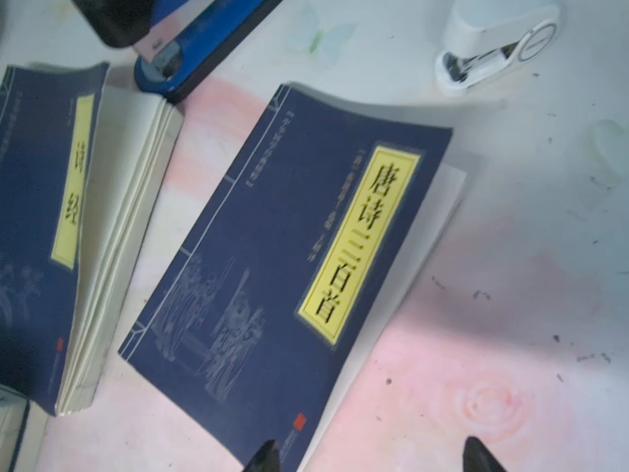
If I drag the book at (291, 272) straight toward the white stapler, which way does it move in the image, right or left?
right
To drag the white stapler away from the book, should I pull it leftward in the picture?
no
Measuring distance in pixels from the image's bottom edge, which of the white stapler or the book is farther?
the white stapler
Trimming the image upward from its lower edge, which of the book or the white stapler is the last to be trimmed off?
the white stapler
